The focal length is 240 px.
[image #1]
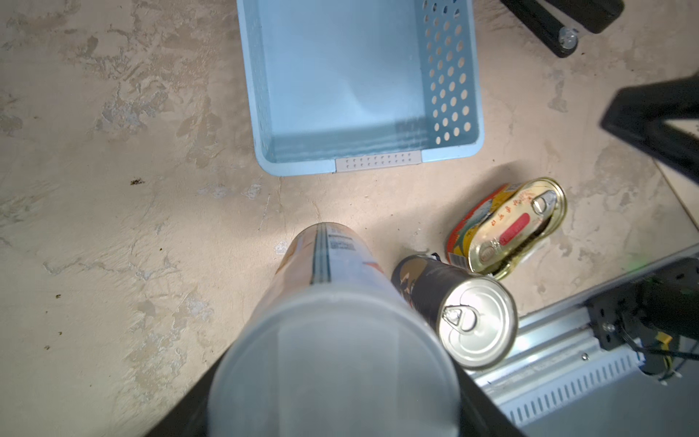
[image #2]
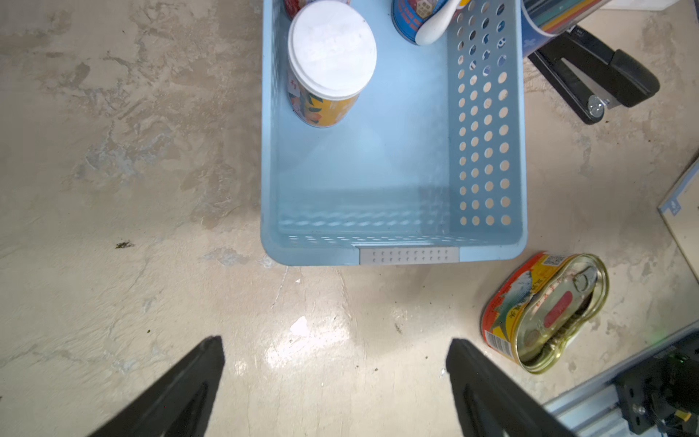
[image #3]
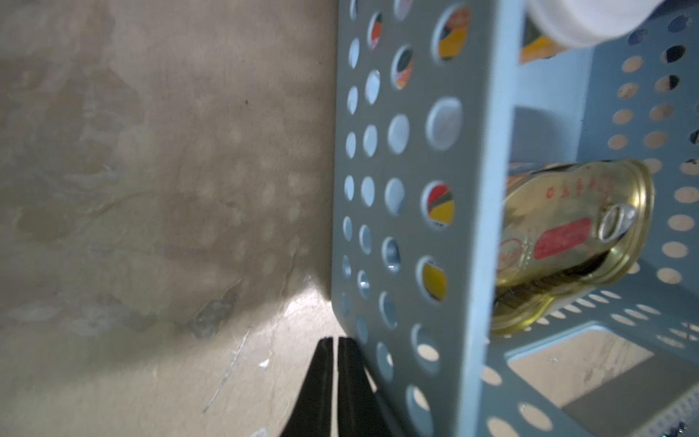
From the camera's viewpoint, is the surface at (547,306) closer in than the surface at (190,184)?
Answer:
no
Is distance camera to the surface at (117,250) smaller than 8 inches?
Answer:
yes
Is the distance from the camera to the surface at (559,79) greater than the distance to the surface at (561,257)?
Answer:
yes
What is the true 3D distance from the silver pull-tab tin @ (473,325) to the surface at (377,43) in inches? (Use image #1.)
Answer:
11.9 inches
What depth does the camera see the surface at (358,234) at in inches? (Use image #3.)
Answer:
3.6 inches
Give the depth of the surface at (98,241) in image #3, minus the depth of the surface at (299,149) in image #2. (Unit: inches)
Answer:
-6.1 inches
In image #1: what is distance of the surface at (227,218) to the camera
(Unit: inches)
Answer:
10.7 inches
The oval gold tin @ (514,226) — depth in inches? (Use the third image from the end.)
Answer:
11.2 inches
